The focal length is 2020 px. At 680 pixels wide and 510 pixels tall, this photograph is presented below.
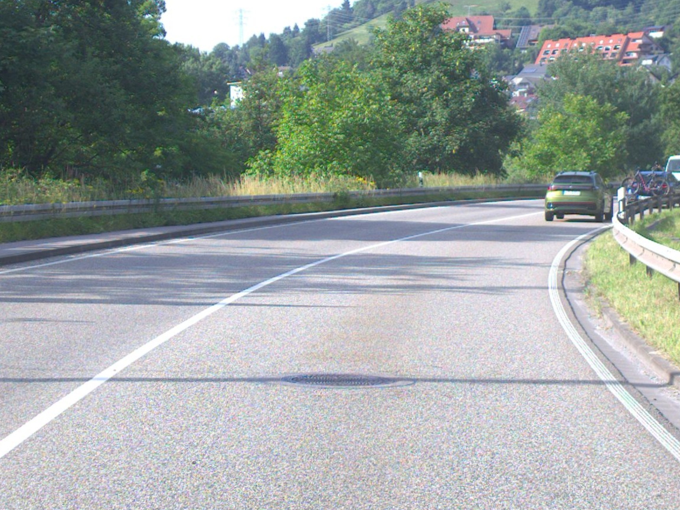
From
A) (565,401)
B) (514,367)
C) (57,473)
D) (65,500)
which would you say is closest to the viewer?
(65,500)

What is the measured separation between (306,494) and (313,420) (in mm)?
2770

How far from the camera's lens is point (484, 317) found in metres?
21.9

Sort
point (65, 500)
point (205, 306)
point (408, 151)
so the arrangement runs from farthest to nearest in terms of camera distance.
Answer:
point (408, 151), point (205, 306), point (65, 500)

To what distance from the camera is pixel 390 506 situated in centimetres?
947

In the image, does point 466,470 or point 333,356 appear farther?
point 333,356

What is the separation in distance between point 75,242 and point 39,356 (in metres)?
18.9

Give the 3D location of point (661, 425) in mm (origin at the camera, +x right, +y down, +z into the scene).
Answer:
(2035, 1070, 12802)

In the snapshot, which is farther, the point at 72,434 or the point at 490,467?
the point at 72,434

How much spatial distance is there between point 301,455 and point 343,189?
180 ft

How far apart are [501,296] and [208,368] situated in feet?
32.5

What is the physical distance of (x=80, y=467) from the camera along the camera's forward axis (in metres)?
10.6

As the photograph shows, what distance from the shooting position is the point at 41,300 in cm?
2268

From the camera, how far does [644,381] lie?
15.8m

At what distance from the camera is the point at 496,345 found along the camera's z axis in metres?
18.4

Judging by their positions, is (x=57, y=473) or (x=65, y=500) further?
(x=57, y=473)

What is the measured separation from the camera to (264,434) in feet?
39.5

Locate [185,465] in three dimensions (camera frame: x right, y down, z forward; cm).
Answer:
(-82, 110, 1072)

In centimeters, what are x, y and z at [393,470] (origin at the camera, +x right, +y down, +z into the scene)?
(28, 112, 1060)

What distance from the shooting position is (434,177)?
258 ft

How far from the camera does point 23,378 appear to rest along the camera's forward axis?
48.8 feet

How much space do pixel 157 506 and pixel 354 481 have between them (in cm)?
125

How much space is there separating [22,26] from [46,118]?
2.04 meters
